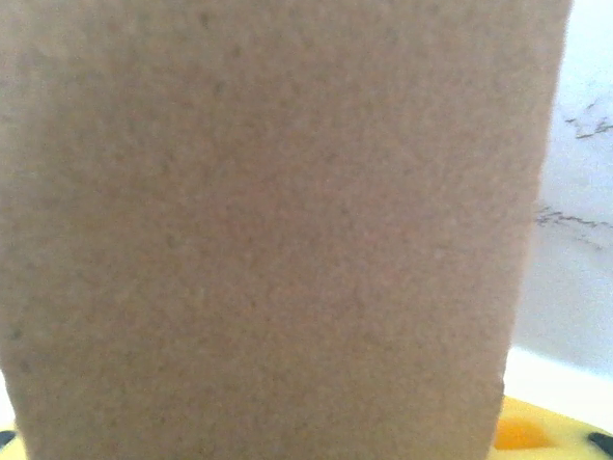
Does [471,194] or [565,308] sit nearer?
[471,194]

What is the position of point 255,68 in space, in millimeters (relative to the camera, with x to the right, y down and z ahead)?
(-5, -16, 41)

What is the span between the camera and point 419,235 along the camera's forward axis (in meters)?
0.05

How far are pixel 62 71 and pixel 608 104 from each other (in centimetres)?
11.1

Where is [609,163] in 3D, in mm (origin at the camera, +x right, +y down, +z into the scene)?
(74, -16, 100)

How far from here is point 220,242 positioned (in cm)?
4.5

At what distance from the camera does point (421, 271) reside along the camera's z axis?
0.163 ft

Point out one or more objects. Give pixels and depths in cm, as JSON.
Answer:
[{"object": "paper box", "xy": [270, 209], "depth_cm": 4.5}]

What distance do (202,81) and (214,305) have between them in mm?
24

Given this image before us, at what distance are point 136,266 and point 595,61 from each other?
0.359 feet

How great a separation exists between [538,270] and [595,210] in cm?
2.8

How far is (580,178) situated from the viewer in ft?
0.35

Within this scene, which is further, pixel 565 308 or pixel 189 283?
pixel 565 308

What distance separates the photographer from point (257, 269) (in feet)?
0.15

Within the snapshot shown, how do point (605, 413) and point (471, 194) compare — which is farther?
point (605, 413)

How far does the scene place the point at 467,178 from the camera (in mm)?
47

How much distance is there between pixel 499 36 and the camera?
0.04 meters

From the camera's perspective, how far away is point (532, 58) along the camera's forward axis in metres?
0.04
